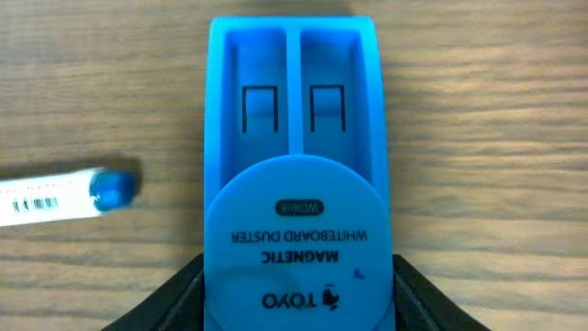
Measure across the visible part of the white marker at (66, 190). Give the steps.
Actual size ≈ 1.5 cm
Edges: (65, 174), (69, 218)
Apparent size = √((69 - 65)² + (218 - 174)²) = 44 px
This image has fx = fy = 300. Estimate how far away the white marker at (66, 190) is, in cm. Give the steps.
Distance from the camera = focal length · actual size / apparent size = 300 · 1.5 / 44 = 10.2 cm
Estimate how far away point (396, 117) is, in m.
0.114
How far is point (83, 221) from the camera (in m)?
0.113
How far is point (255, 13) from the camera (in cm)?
11.6
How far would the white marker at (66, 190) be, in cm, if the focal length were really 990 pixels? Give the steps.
Distance from the camera = focal length · actual size / apparent size = 990 · 1.5 / 44 = 33.8 cm
